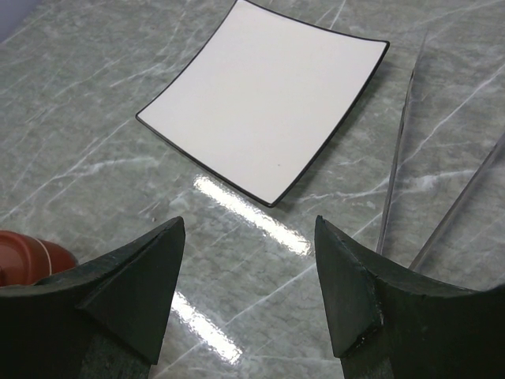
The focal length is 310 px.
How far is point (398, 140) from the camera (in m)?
0.304
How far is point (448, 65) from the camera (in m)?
0.323
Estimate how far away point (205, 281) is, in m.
0.306
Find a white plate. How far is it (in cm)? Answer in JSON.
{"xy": [260, 100], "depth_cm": 35.1}
